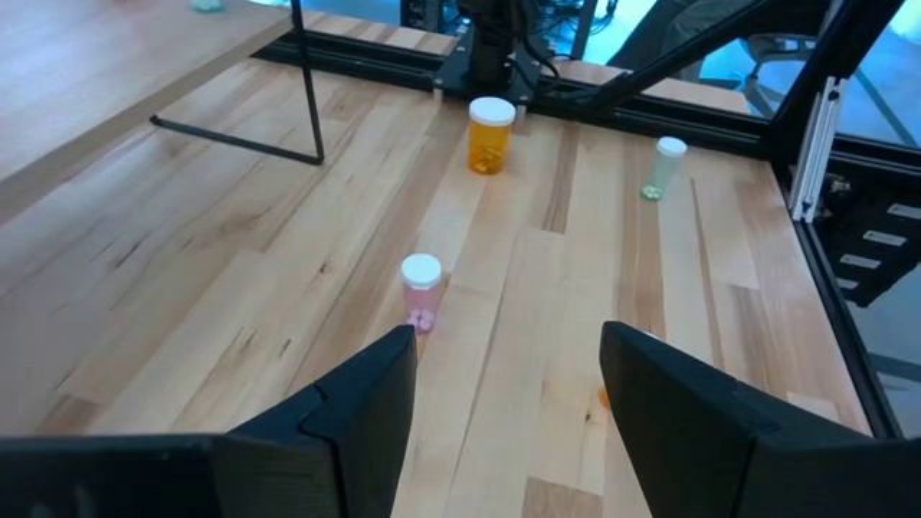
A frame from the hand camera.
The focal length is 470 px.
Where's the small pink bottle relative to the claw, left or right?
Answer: left
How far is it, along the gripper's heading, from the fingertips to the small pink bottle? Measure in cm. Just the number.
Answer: 19.3
